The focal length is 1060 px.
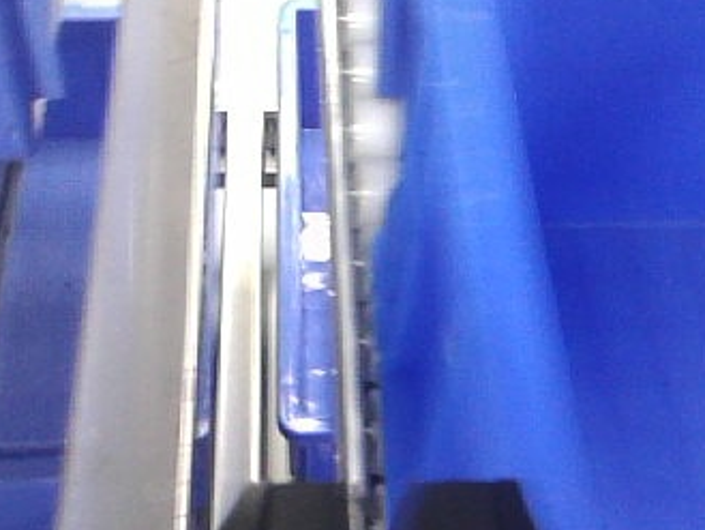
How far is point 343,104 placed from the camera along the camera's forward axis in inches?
16.30

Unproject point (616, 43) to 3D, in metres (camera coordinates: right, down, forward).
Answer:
(0.084, -0.070, 0.334)

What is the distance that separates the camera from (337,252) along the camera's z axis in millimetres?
370

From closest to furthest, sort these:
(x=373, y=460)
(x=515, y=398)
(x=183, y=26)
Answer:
1. (x=515, y=398)
2. (x=373, y=460)
3. (x=183, y=26)

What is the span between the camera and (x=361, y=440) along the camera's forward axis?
0.324 m

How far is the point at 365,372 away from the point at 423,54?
5.01 inches

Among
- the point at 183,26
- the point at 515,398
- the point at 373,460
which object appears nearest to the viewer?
the point at 515,398

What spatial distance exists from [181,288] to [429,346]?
0.146 metres

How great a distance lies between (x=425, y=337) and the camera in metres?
0.248

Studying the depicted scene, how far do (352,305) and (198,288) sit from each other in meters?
0.057

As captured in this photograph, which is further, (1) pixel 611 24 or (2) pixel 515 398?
(1) pixel 611 24

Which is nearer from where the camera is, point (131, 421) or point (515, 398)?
point (515, 398)

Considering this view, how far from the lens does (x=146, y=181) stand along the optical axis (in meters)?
0.391

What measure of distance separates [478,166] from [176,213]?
0.644 ft

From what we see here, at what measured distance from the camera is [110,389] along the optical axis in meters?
0.339

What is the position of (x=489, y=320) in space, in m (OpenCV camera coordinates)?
(0.025, 0.010, 0.191)

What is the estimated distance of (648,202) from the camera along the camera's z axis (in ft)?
1.317

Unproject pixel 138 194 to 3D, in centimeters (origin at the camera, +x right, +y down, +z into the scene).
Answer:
(-7.8, -2.6, 38.7)

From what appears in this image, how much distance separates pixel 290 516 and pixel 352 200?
28.1 centimetres

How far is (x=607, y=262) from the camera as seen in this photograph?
394mm

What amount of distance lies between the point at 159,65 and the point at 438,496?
1.126 ft

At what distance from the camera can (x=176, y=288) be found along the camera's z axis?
36.5cm
